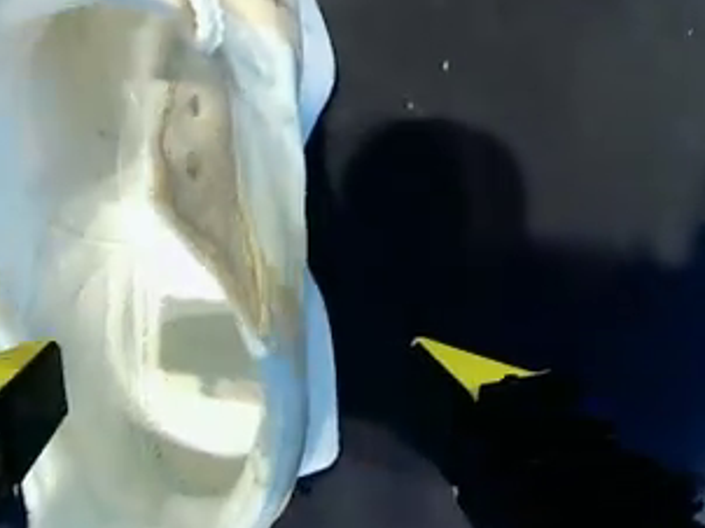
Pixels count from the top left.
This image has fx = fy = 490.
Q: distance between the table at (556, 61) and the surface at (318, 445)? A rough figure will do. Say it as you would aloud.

eighteen centimetres

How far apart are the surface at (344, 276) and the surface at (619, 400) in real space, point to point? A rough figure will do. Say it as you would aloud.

fourteen centimetres

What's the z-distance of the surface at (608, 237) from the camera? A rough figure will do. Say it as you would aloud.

nineteen centimetres

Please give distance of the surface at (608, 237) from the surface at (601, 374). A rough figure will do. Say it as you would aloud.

six centimetres

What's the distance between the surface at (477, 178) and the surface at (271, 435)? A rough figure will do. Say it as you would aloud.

twelve centimetres

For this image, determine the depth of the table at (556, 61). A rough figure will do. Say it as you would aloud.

eighteen centimetres

